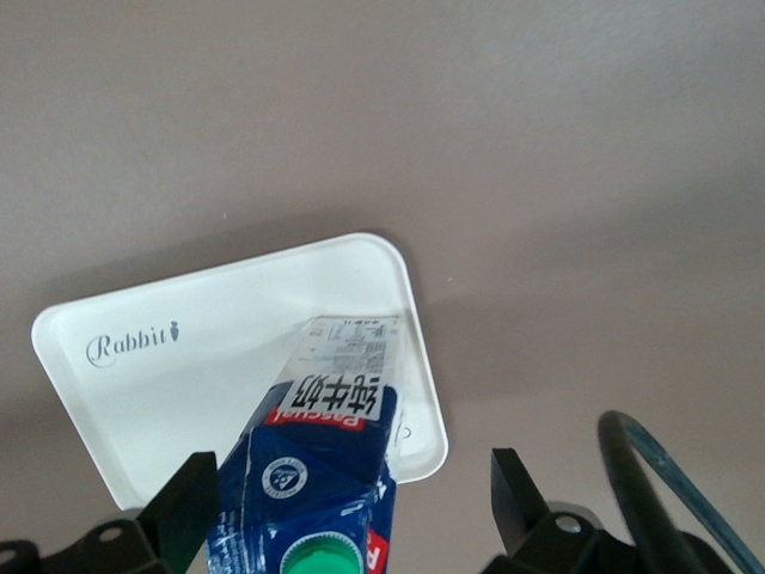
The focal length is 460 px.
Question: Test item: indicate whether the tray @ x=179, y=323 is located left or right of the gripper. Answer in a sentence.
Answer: To reach the tray @ x=179, y=323, the hand has to go left.

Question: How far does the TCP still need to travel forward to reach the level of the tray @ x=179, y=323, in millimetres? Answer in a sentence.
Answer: To be level with the tray @ x=179, y=323, the gripper must still advance 201 mm.

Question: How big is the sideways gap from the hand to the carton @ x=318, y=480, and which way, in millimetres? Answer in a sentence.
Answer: Measured sideways from the fingers, the position of the carton @ x=318, y=480 is 11 mm left.

